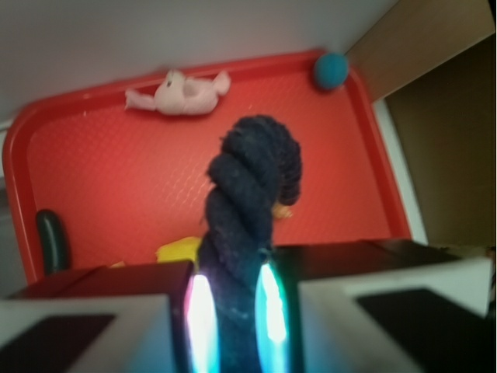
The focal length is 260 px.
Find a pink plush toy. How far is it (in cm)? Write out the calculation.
Location: (182, 95)
Edges: (126, 92), (227, 92)
Size in pixels = 227 - 126 = 101 px
Actual size ≈ 10.0 cm
Depth = focal length · actual size / size in pixels = 260 · 10.0 / 101 = 25.7 cm
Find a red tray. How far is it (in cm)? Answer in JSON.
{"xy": [119, 172], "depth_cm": 25.5}
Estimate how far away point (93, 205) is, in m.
0.247
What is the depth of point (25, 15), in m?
0.156
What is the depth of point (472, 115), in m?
0.240
